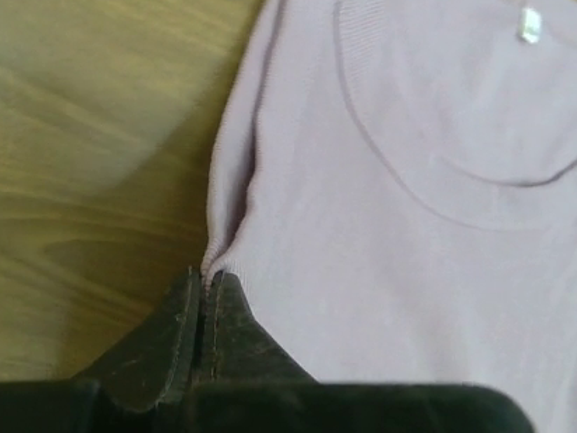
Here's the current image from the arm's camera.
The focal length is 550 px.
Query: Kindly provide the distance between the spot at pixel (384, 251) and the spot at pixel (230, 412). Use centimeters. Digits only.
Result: 23.6
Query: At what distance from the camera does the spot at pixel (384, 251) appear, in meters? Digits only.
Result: 0.263
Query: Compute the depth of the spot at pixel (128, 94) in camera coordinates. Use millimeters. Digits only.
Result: 197
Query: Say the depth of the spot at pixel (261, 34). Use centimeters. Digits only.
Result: 21.6
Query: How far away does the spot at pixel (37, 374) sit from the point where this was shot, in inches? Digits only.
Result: 7.6
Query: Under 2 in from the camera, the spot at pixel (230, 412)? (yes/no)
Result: yes
